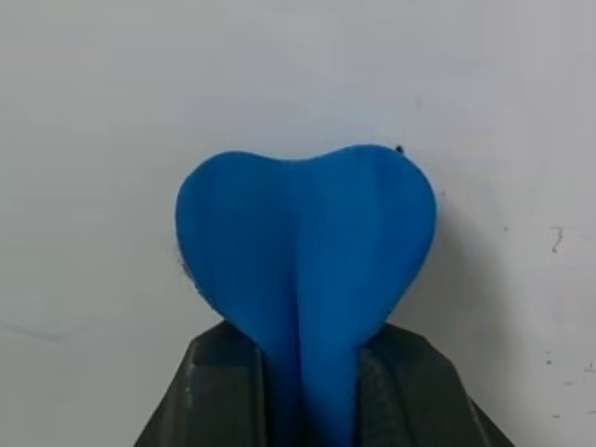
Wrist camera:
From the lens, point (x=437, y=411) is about 7 cm away.
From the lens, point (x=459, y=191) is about 10 cm away.
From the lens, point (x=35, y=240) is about 11 cm away.
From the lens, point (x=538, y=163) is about 10 cm away.
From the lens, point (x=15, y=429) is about 12 cm away.
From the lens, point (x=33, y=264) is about 11 cm away.
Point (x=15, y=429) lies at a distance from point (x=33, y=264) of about 3 cm.
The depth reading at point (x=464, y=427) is 7 cm.
